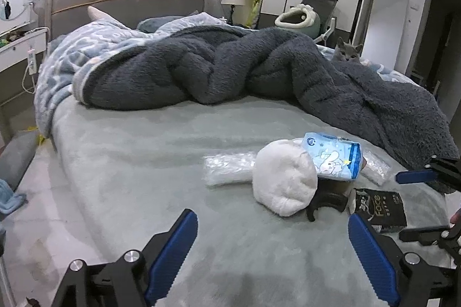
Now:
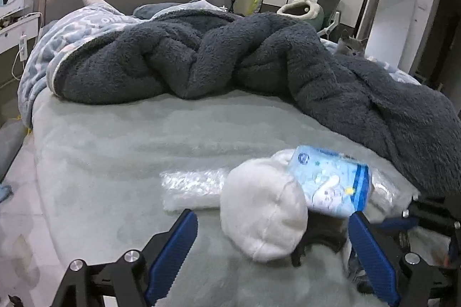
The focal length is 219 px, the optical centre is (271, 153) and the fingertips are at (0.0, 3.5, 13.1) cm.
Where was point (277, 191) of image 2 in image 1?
[295, 158]
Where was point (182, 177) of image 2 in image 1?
[221, 158]
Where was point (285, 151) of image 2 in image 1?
[296, 139]
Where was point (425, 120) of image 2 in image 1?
[408, 111]
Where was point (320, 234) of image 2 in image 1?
[327, 197]
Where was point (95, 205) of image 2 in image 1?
[143, 187]
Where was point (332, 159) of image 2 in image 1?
[332, 141]
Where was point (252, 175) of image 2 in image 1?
[276, 151]
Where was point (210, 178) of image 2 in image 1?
[243, 158]
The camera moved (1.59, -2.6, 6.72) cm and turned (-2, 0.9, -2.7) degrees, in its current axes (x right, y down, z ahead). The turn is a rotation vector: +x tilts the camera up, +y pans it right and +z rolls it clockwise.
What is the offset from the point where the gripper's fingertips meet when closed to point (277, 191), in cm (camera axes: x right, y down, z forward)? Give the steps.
Same point in image 1: (295, 158)
Lens distortion: small
Without the rotation = (295, 158) rotated by (2, -0.9, 2.7) degrees = (291, 151)
Shift in y = 151 - 191 = -40 px
Pixels from centre = 151 - 153 = -2 px
Depth = (focal length * move down - pixels from centre * move ahead) / shift = (219 * (-2.6) - (-2) * 6.72) / (-40) = (-569.4 - (-13.44)) / (-40) = -555.96 / (-40) = 13.9 cm
Right of the camera = (x - centre x) * depth / focal length = (277 - 271) * 13.9 / 219 = 0.4 cm
Down from the camera = (y - centre y) * depth / focal length = (191 - 153) * 13.9 / 219 = 2.4 cm
Offset = (right, down, depth) - fingertips = (0.4, 2.4, 13.9) - (0.0, 3.5, 13.1) = (0.4, -1.1, 0.8) cm
Between the fingers? maybe
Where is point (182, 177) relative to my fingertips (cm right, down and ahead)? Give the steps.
Same point in image 1: (221, 158)
Lens distortion: too large to triangulate
Estimated depth ≈ 17.8 cm
Right of the camera ≈ -7.7 cm
Down from the camera ≈ 2.1 cm
Offset = (right, down, depth) - fingertips = (-7.7, 2.1, 17.8) - (0.0, 3.5, 13.1) = (-7.7, -1.4, 4.7) cm
Between the fingers? no
